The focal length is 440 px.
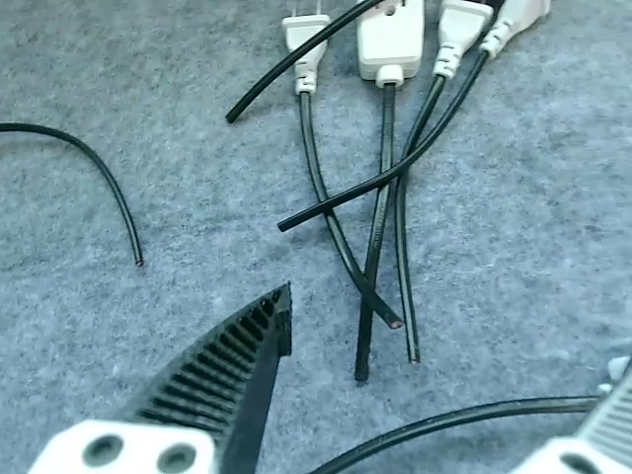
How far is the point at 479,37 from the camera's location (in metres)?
0.213

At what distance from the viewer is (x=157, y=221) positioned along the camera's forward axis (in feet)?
0.690

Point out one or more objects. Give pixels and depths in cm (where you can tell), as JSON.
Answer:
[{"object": "black cable", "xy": [473, 415]}, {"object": "white socket block", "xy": [390, 35], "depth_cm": 20.0}, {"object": "two-prong plug", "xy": [304, 35], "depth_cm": 21.7}]

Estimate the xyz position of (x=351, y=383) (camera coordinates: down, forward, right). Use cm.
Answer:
(5.8, 17.7, 1.4)

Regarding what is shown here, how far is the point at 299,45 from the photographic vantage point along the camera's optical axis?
216mm

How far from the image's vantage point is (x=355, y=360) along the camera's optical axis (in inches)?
7.04

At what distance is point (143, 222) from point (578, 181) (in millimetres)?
193

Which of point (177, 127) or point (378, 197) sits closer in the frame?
point (378, 197)

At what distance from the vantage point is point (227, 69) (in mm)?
231

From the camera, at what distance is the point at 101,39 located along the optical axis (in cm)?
24.9

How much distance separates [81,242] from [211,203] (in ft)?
0.214

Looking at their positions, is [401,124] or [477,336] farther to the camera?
[401,124]

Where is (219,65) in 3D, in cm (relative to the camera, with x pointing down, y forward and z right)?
(-8.9, 23.2, -5.0)

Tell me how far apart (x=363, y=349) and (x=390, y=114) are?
104 millimetres

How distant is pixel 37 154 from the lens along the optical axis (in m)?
0.232

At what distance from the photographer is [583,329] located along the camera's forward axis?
171 mm

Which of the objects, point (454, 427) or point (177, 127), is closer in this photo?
point (454, 427)

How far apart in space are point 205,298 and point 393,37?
14.3 cm
